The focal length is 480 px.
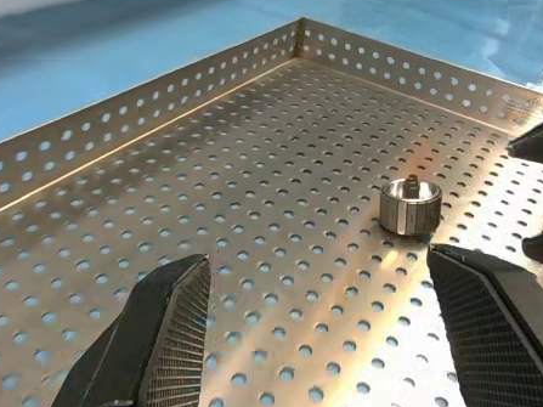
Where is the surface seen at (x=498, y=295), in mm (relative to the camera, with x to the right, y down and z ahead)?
(37, 15, 77)

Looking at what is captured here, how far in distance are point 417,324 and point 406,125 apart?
0.20m

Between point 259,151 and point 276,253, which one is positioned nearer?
point 276,253

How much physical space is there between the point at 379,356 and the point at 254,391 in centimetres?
5.8

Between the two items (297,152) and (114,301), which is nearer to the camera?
(114,301)

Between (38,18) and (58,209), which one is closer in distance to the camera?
(58,209)

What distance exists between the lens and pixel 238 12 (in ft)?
1.93

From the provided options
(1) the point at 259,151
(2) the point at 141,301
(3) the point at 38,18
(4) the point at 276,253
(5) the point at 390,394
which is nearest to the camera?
(2) the point at 141,301

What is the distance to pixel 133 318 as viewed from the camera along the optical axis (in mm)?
76

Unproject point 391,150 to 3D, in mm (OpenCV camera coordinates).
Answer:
(89, -39, 355)

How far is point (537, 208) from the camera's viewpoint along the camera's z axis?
31.3 centimetres

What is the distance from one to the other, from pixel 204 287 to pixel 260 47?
1.145 feet

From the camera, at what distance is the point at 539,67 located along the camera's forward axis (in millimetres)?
518

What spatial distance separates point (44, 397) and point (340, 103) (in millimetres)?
305

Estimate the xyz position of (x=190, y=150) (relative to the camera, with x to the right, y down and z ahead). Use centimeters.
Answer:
(-5.7, -3.7, 33.5)

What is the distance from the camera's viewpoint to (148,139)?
1.118 feet

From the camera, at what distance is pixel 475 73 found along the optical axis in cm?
38.5

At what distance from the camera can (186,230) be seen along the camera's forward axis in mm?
276

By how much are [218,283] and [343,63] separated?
0.28 meters

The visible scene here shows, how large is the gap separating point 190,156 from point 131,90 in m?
0.06

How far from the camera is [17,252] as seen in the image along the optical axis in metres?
0.25

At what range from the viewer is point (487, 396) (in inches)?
3.10

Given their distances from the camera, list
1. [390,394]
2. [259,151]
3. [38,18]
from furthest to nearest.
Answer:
[38,18], [259,151], [390,394]
